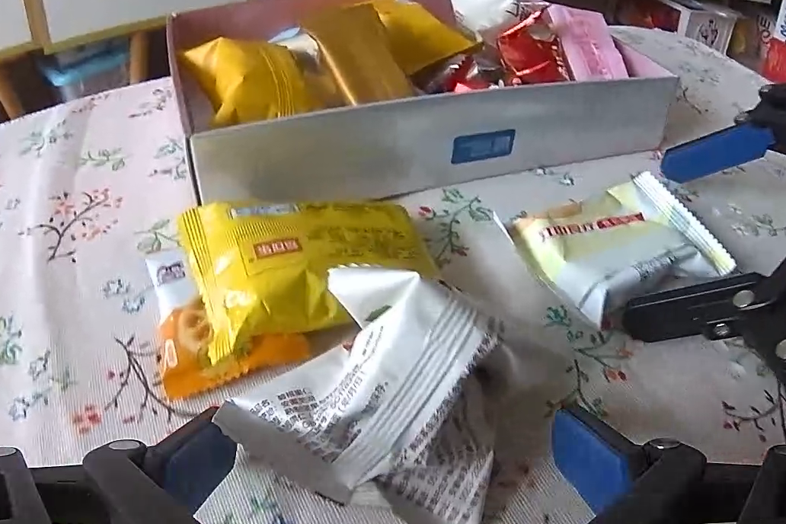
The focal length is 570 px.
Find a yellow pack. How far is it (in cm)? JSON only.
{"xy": [288, 269], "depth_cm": 17.1}
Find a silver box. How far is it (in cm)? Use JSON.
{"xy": [426, 147], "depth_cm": 23.7}
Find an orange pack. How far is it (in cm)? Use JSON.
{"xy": [190, 365], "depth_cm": 17.3}
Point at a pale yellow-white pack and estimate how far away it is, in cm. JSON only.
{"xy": [615, 246], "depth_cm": 20.0}
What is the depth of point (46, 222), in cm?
23.4
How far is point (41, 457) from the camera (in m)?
0.150
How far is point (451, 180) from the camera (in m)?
0.253
